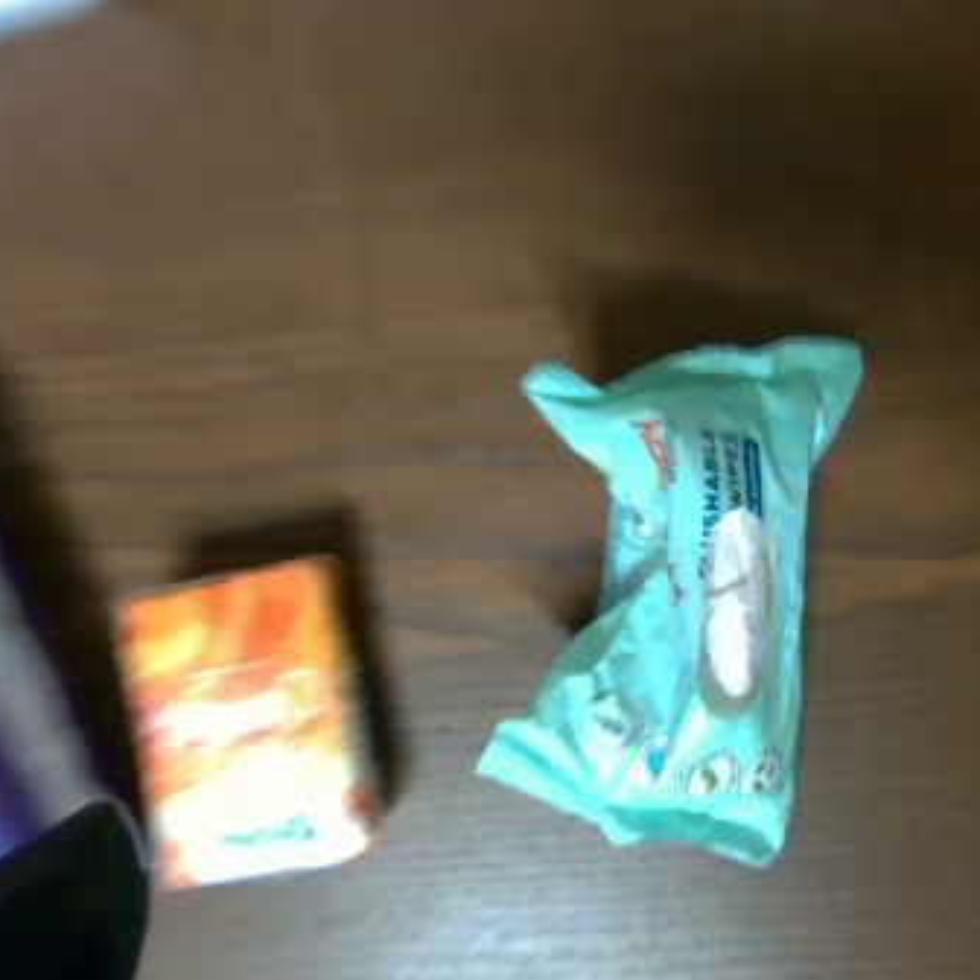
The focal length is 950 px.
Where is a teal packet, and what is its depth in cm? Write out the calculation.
Location: (648, 748)
Endpoints: (617, 842), (696, 352)
Apparent span = √((696 − 617)² + (842 − 352)²) = 496 px
Physical span ≈ 11.4 cm
Distance = focal length × physical span ÷ apparent span = 950 × 11.4 ÷ 496 = 21.8 cm
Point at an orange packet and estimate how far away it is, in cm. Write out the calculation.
Location: (234, 643)
Endpoints: (223, 578), (273, 874)
Apparent span = √((273 − 223)² + (874 − 578)²) = 300 px
Physical span ≈ 7.2 cm
Distance = focal length × physical span ÷ apparent span = 950 × 7.2 ÷ 300 = 22.8 cm
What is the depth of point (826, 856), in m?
0.243
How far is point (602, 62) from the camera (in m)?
0.248
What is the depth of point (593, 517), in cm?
24.8
